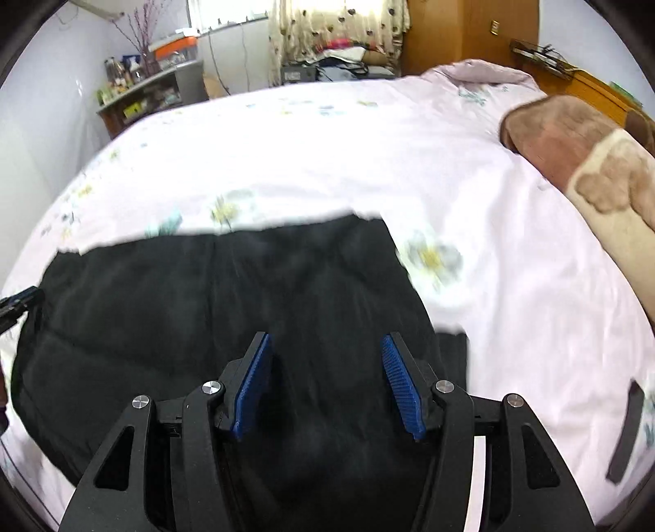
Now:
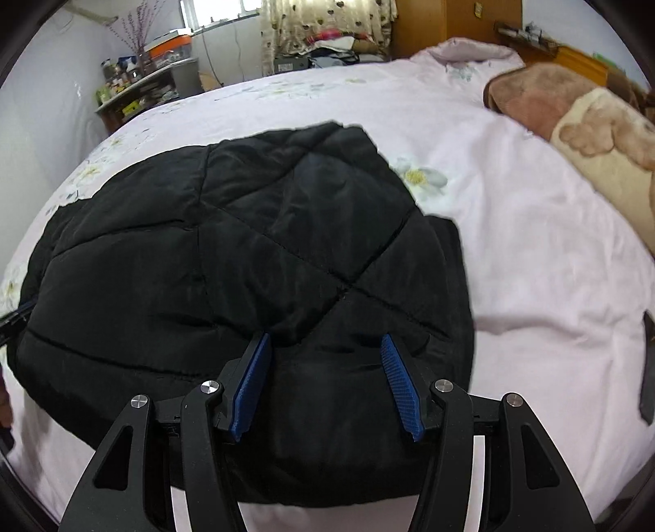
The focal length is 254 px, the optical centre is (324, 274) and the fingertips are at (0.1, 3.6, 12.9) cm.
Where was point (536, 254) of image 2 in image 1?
[537, 346]
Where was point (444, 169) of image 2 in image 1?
[459, 243]
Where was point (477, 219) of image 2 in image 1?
[488, 316]
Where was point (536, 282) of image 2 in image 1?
[531, 384]
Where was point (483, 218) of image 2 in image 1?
[493, 313]
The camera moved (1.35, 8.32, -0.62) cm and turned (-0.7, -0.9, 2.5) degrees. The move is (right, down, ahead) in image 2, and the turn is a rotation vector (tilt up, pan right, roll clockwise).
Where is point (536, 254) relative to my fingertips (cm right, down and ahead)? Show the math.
Match in image 1: (537, 346)
Lens distortion: too large to triangulate
Depth ≈ 18.6 cm
Right of the camera ≈ 21.1 cm
Down from the camera ≈ -2.1 cm
From the fingertips = (right, down, depth) − fingertips = (21.1, -2.1, 18.6) − (0.1, 3.6, 12.9) = (21.0, -5.7, 5.7) cm
Between the fingers? no
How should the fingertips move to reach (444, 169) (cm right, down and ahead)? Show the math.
Match in image 1: (459, 243)
Lens distortion: too large to triangulate
Depth ≈ 27.0 cm
Right of the camera ≈ 14.9 cm
Down from the camera ≈ -13.1 cm
From the fingertips = (right, down, depth) − fingertips = (14.9, -13.1, 27.0) − (0.1, 3.6, 12.9) = (14.8, -16.7, 14.1) cm
Between the fingers? no
